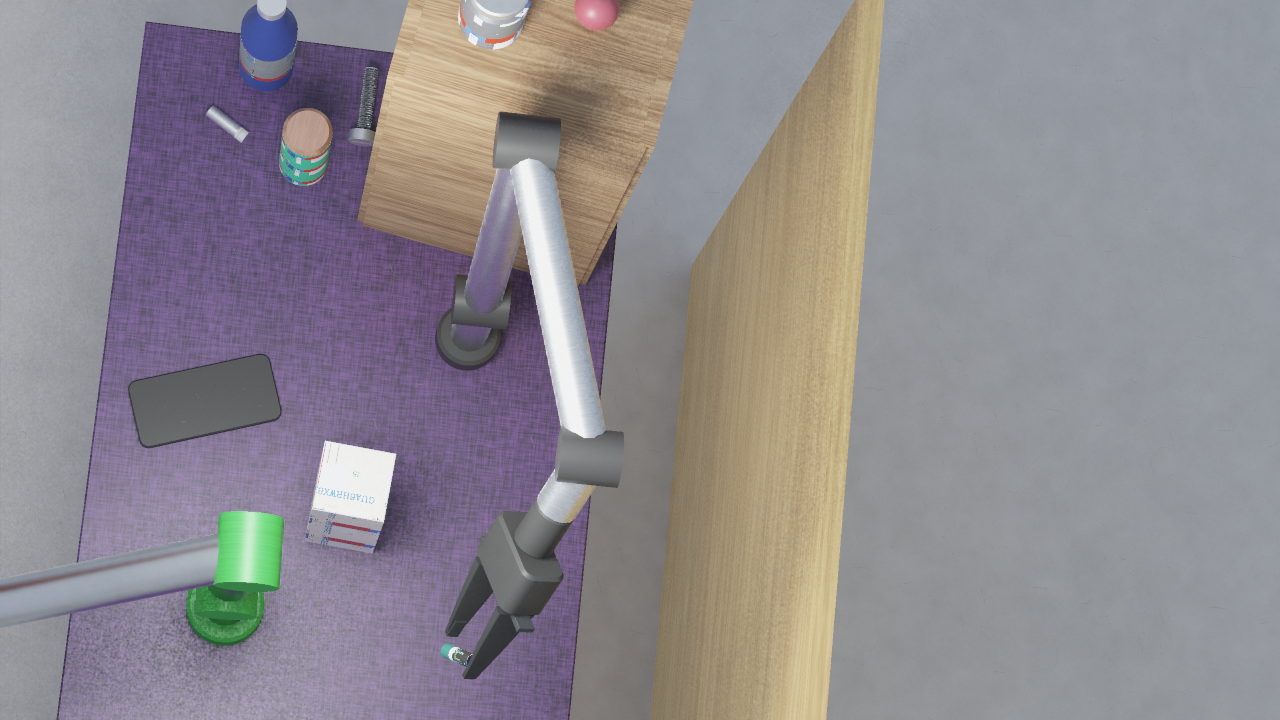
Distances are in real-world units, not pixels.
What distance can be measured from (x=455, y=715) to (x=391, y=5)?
4.399 ft

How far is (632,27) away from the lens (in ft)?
11.172

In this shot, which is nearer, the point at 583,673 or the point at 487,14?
the point at 487,14

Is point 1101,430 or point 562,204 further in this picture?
point 1101,430

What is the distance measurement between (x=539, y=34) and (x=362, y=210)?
0.544m

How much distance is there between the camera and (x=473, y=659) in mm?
3429

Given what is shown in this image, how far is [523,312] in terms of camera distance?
392.7cm

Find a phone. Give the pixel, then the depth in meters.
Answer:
(204, 400), 3.854 meters

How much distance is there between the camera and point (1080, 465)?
4.839 m

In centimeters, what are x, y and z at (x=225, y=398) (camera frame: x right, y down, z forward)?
(-44.6, 4.1, 385.7)

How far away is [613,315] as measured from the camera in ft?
15.746

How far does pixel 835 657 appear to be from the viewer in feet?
15.560

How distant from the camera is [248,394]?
386.1 centimetres

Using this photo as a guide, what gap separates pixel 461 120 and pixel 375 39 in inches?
55.90

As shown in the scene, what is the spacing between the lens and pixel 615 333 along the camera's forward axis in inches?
188.76

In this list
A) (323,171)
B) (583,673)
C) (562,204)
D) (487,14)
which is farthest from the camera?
(583,673)

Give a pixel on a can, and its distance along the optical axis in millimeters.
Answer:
(305, 146), 3796 millimeters

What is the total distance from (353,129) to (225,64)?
16.2 centimetres

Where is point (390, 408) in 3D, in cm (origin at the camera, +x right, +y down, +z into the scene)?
(-27.0, 5.3, 388.6)
